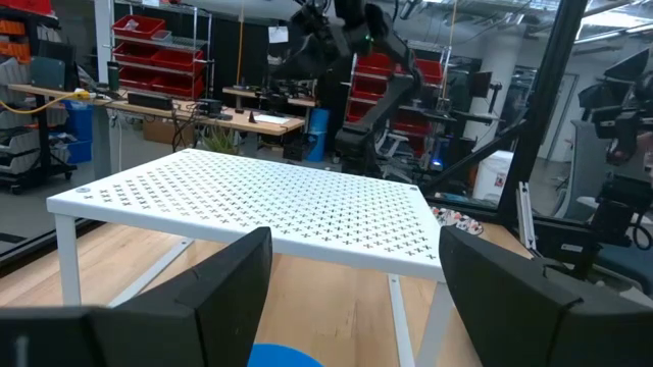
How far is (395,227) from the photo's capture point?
0.949ft

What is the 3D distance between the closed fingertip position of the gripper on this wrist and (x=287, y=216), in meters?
0.175

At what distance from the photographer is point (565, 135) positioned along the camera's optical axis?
11.549 ft

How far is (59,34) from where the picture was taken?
228.4 centimetres

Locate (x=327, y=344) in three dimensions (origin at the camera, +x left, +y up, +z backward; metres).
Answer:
(0.002, -0.159, -0.331)

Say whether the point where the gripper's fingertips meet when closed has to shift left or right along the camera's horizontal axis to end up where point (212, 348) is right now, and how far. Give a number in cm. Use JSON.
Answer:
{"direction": "left", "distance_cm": 3.3}

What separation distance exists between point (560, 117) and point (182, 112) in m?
3.734

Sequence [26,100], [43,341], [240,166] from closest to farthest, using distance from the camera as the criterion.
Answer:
[43,341] → [240,166] → [26,100]

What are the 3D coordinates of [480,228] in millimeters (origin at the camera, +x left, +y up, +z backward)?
(-321, -90, -701)

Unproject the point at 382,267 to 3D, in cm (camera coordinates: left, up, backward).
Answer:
(-3.8, -5.9, -24.0)

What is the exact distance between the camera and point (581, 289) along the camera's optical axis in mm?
64

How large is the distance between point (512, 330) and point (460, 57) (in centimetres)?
397.0

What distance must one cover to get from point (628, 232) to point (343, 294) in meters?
0.745

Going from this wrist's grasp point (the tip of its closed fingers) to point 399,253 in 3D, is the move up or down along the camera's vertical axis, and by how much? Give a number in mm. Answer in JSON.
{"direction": "down", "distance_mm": 30}

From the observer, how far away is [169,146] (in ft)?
11.258

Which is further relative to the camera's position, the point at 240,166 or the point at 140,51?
the point at 140,51

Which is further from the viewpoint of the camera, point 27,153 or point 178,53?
point 178,53

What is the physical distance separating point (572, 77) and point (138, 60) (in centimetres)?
466.1

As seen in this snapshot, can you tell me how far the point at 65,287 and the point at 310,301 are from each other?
237 millimetres

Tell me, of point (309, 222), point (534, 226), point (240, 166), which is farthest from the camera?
point (534, 226)

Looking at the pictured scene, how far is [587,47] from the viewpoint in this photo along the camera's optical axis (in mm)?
3548

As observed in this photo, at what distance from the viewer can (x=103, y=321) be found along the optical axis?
0.037 m

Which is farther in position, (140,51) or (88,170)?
(140,51)

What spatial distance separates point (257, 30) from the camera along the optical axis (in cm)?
340.2

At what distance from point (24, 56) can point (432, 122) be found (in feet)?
10.678

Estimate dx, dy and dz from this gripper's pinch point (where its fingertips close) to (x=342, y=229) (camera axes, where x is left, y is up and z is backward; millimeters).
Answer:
(0, -16, -159)

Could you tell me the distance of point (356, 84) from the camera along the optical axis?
330.0cm
